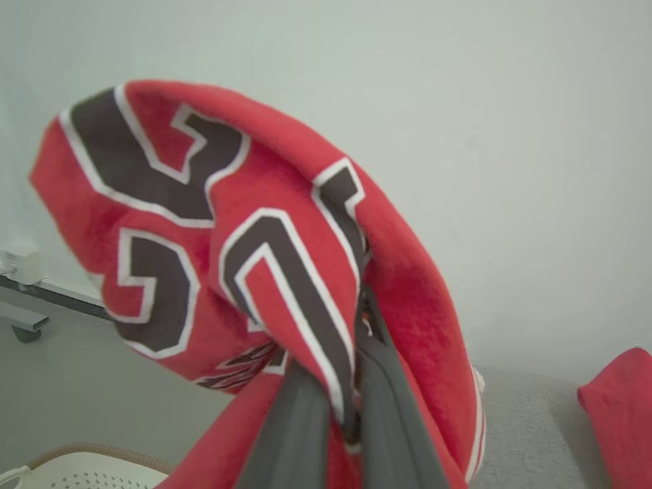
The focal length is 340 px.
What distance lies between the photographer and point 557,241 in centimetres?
54.7

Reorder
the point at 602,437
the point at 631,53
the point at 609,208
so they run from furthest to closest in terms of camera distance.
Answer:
the point at 609,208 → the point at 631,53 → the point at 602,437

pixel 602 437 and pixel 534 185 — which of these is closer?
pixel 602 437

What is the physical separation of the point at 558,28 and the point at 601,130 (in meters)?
0.161

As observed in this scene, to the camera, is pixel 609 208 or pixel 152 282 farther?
pixel 609 208

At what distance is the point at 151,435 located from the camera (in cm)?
63.3

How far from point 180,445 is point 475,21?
87.8 centimetres

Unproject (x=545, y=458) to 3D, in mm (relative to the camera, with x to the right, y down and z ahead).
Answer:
(206, 202, 277)

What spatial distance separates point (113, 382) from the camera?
74.0 centimetres

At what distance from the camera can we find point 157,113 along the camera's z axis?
3.57 inches

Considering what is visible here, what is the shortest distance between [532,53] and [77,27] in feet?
2.670

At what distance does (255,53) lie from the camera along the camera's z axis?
59.6 cm

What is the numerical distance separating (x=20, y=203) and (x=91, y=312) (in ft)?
1.068

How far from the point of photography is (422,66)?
528 mm

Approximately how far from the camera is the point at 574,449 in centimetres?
28.2

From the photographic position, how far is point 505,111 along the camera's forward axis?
1.682ft

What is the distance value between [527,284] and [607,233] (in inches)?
5.99

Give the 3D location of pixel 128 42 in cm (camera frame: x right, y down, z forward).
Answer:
(-36.8, -37.5, 65.4)

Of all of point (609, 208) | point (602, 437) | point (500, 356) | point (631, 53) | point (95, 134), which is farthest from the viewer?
point (500, 356)

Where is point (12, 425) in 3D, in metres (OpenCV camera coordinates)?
(-0.598, 0.343, 0.613)

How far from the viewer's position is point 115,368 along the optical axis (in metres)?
0.777

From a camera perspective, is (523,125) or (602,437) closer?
(602,437)

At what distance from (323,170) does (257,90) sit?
604mm
